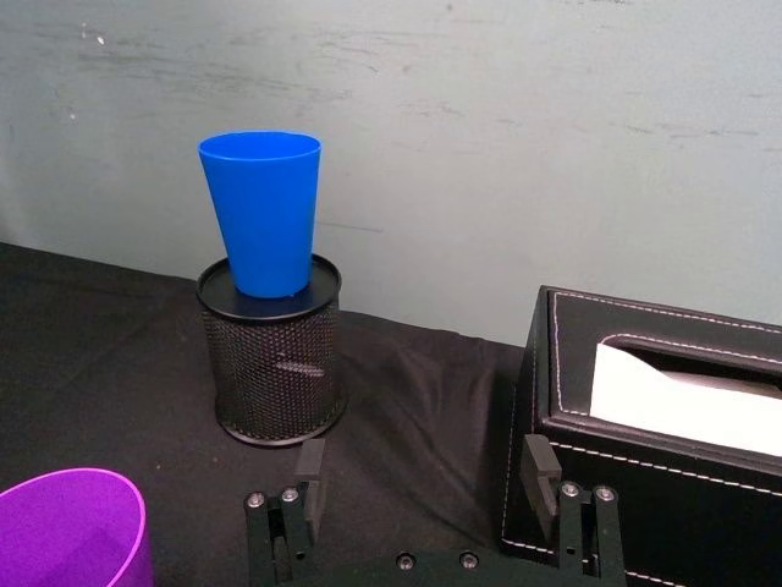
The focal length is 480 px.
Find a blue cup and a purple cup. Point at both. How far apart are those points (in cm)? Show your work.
Blue cup: pixel (262, 171), depth ≈ 22.8 cm
Purple cup: pixel (75, 522), depth ≈ 18.8 cm
Gap in the image plane ≈ 16.1 cm
Depth gap = 22.8 − 18.8 = 4.0 cm
Total distance = √(gap in the image plane² + depth gap²) = √(16.1² + 4.0²) = 16.6 cm
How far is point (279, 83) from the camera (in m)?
0.653
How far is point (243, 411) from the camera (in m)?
0.292
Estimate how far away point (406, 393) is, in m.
0.348
